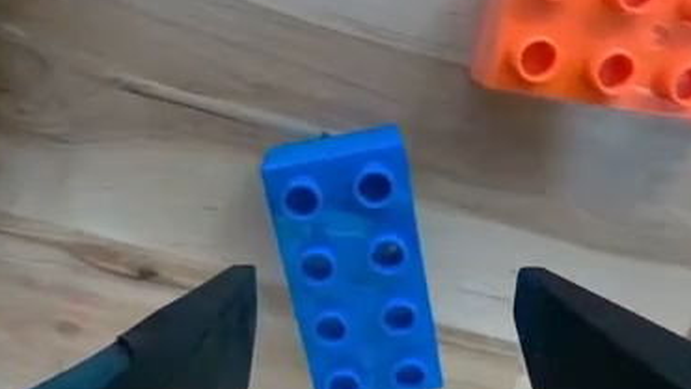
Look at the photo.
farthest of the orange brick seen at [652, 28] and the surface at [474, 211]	surface at [474, 211]
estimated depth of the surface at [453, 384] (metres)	0.177
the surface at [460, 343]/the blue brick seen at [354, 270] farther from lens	surface at [460, 343]
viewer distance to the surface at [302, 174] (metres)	0.132
